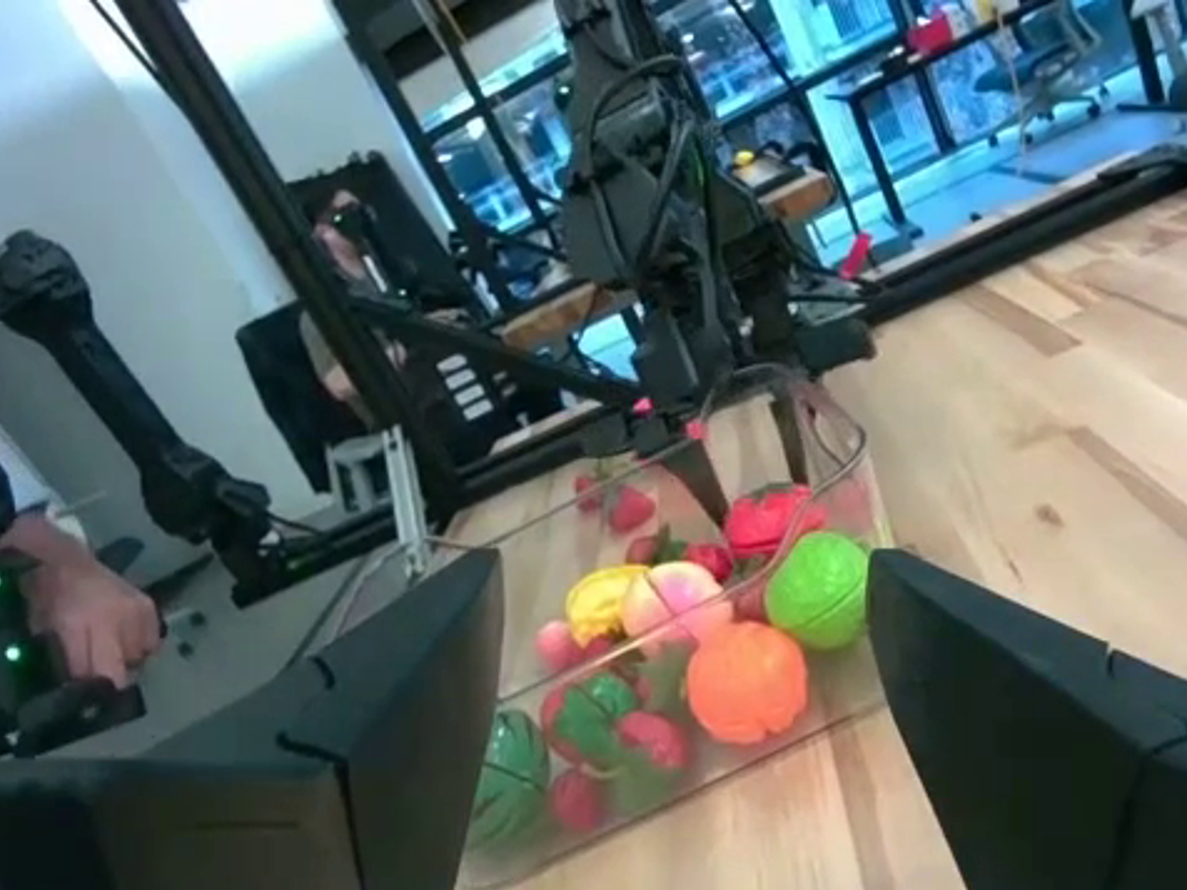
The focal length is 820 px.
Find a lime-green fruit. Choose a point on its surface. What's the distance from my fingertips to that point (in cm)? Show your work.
Where the fingertips would meet: at (707, 584), depth: about 10.9 cm
Lime-green fruit: at (819, 582), depth: about 30.8 cm
Ahead = object depth - fingertip depth = 30.8 - 10.9 = 19.9 cm
Right of the fingertips: about 6.2 cm
Down from the fingertips: about 3.3 cm
Total distance = sqrt(ahead^2 + right^2 + down^2) = sqrt(19.9^2 + 6.2^2 + 3.3^2) = 21.1 cm
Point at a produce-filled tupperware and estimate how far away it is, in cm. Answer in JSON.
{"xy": [687, 656], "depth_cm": 30.5}
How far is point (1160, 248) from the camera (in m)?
0.59
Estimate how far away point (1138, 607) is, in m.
0.31
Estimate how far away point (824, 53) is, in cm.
338.2
